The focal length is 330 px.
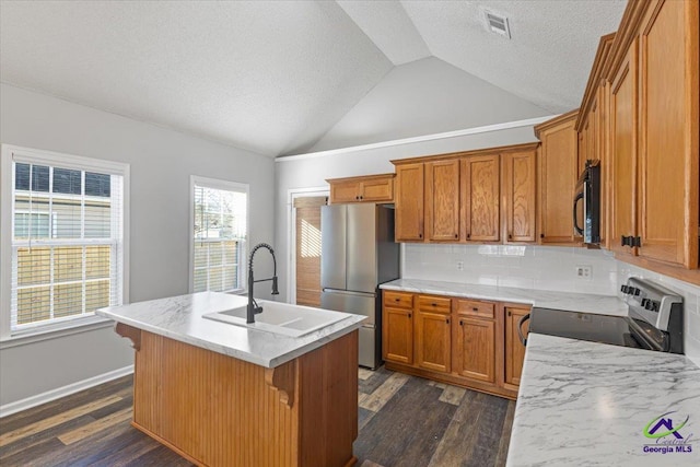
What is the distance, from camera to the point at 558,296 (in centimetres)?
304

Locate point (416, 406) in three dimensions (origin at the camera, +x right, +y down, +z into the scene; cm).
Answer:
(57, 150, 289)

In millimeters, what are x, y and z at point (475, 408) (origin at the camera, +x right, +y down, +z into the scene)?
(1073, 1500, 2859)

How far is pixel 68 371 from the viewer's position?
3.04 m

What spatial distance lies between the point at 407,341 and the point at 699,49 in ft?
10.4

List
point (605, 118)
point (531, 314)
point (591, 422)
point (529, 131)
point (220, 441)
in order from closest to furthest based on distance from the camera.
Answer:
point (591, 422) → point (605, 118) → point (220, 441) → point (531, 314) → point (529, 131)

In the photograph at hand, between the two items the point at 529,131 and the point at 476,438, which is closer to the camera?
the point at 476,438

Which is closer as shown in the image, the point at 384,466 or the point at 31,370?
the point at 384,466

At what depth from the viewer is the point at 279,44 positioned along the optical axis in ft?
10.7

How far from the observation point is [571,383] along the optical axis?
1226 millimetres

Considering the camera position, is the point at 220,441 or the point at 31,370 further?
the point at 31,370

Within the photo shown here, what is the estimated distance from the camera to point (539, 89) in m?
3.05

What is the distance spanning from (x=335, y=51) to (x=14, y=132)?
2.96 metres

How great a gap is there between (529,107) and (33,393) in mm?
5380

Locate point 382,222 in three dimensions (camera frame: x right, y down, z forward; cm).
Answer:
(37, -12, 379)

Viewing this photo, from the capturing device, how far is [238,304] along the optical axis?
8.33 feet

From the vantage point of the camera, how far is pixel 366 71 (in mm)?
4117

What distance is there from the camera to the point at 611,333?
1903mm

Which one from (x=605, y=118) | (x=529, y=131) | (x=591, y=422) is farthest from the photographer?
(x=529, y=131)

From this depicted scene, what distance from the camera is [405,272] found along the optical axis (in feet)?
13.5

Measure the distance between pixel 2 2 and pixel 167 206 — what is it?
79.3 inches

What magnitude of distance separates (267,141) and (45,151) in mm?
2438

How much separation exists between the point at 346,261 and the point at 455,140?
1.91 metres
